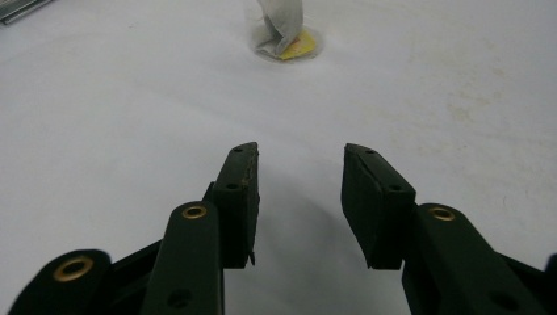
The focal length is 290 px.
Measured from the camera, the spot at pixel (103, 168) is 5.0 inches away.
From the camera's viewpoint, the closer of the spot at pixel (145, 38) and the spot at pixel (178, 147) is the spot at pixel (178, 147).
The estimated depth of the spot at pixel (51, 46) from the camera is 7.0 inches.
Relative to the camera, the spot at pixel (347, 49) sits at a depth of 7.1 inches.
